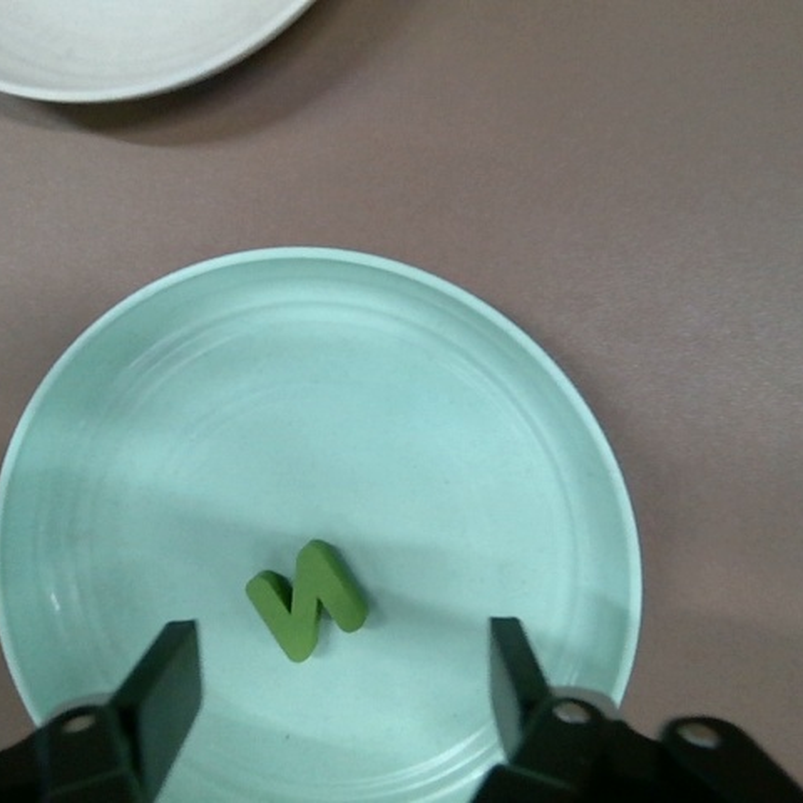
Operator question: is the green plate @ 101,420 to the gripper's left in this view?

yes

What is the Euclidean distance from the gripper fingertips to the green letter @ 303,599 (centimetres)?

4.6

How much higher or lower than the tool line is the green plate @ 101,420, as seen by the wrist camera (centimetres)? Positive means up.

4.9

How far must you still advance to be level with the green plate @ 101,420 (centimetres)?

5.2

